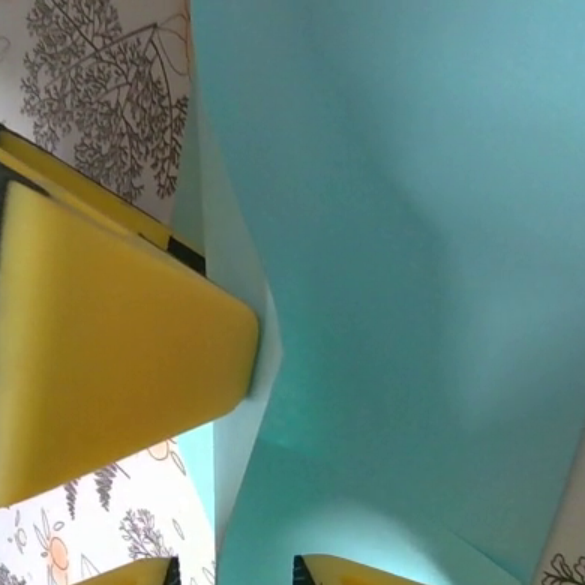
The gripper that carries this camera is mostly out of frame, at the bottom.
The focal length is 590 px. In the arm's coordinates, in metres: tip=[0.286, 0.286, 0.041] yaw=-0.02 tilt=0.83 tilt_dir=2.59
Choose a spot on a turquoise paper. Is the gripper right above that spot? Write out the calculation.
Turquoise paper: pixel (452, 168)
Spot straight below the gripper: (327, 539)
Gap right in the image ~ 0.024 m
Gap up in the image ~ 0.064 m
Image right, in the arm's axes = (cos(yaw), sin(yaw)) = (cos(-0.02), sin(-0.02)) = (1.000, -0.020)
Image up, in the arm's axes = (-sin(yaw), cos(yaw)) = (0.020, 1.000)
Move = gap right * image right + gap up * image up = 0.024 * (1.000, -0.020) + 0.064 * (0.020, 1.000) = (0.025, 0.064) m
Goal = tip + move = (0.286, 0.286) + (0.025, 0.064) = (0.311, 0.350) m
Length of the move = sqrt(0.025**2 + 0.064**2) = 0.069 m
Lined up (within 0.02 m)? 0.069 >= 0.02, so no
